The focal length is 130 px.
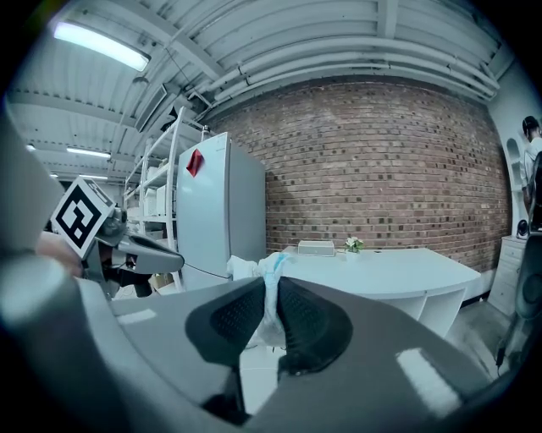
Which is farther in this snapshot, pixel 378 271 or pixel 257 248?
pixel 257 248

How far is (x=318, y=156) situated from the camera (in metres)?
1.014

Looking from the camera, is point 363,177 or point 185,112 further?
point 185,112

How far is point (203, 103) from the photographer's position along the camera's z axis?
4.819 ft

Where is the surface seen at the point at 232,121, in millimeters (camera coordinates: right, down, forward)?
(-515, -1221, 1405)

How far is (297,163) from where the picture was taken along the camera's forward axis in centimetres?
109.1

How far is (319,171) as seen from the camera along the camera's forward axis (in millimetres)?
1018

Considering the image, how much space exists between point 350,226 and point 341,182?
1.186ft

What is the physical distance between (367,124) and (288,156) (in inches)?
30.61

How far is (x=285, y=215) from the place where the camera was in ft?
3.755

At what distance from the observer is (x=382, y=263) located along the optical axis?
1.907 feet

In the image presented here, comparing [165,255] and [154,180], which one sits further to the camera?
[154,180]

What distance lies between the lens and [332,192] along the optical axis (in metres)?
0.981

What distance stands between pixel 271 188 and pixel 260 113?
0.916 m

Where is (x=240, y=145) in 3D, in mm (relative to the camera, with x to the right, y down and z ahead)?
(-370, -812, 1346)

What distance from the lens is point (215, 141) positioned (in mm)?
662

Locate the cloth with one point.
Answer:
[266, 279]

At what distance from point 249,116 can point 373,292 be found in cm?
187.2
